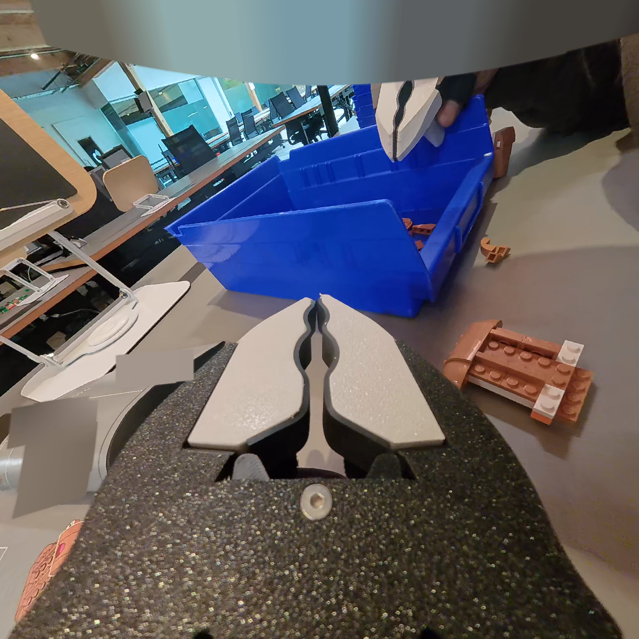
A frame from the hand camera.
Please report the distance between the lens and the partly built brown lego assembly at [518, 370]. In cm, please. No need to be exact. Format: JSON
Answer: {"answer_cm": 14}
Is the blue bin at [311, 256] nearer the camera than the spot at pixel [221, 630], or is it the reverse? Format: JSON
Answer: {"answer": "spot at pixel [221, 630]"}
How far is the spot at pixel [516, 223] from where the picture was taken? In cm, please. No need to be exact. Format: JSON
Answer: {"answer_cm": 26}
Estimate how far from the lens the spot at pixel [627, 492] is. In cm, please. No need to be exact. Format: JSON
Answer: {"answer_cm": 11}
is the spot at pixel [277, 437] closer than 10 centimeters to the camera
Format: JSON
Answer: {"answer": true}
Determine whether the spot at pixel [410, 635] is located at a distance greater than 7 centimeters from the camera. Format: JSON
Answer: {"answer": false}
